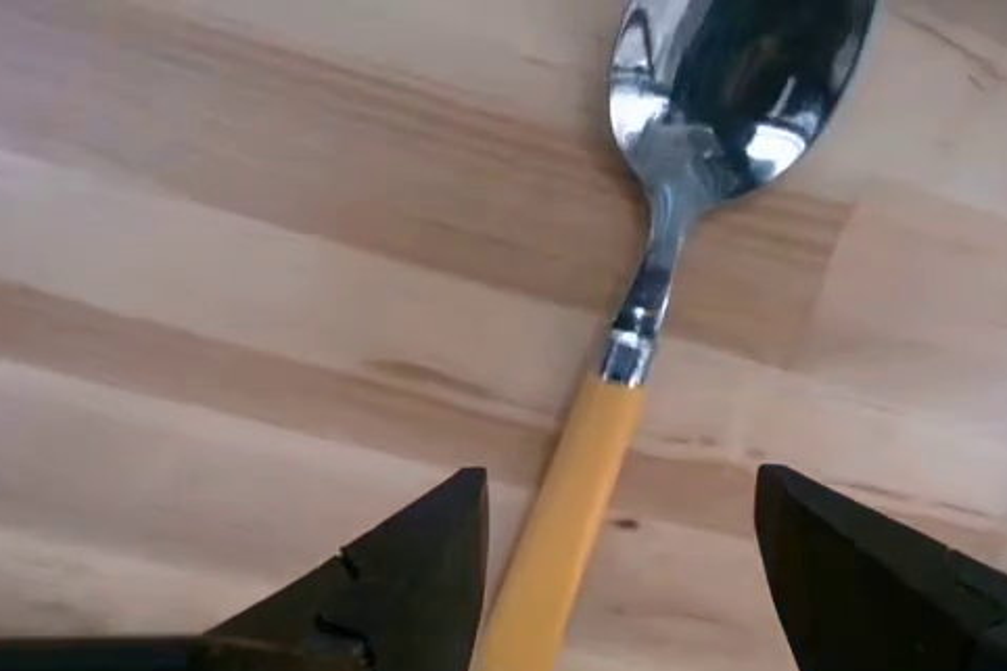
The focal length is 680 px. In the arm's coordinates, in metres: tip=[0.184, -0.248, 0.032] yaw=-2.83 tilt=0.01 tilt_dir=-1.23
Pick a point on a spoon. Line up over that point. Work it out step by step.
Spoon: pixel (648, 333)
Spot straight below the gripper: (616, 398)
Offset right in the image ≈ 0.007 m
Offset up in the image ≈ 0.014 m
Image right, in the arm's axes = (cos(yaw), sin(yaw)) = (cos(-2.83), sin(-2.83)) = (-0.952, -0.307)
Image up, in the arm's axes = (-sin(yaw), cos(yaw)) = (0.307, -0.952)
Move = offset right × image right + offset up × image up = 0.007 × (-0.952, -0.307) + 0.014 × (0.307, -0.952) = (-0.002, -0.015) m
New position = tip + move = (0.184, -0.248) + (-0.002, -0.015) = (0.182, -0.263) m
Length of the move = √((-0.002)² + (-0.015)²) = 0.015 m
Already lined up (within 0.02 m)? 0.015 < 0.02, so yes
